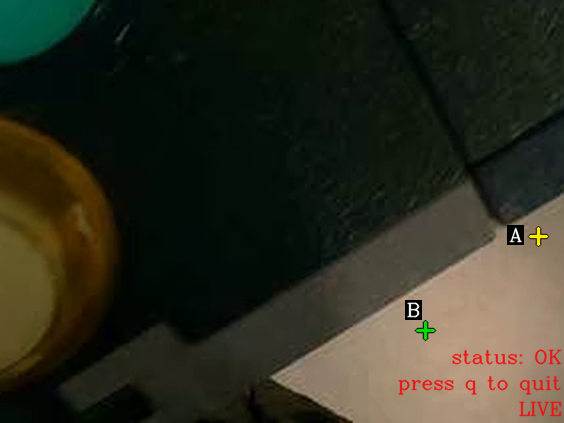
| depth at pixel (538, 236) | 22 cm |
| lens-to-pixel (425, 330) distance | 23 cm |
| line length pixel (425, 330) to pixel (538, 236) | 4 cm |
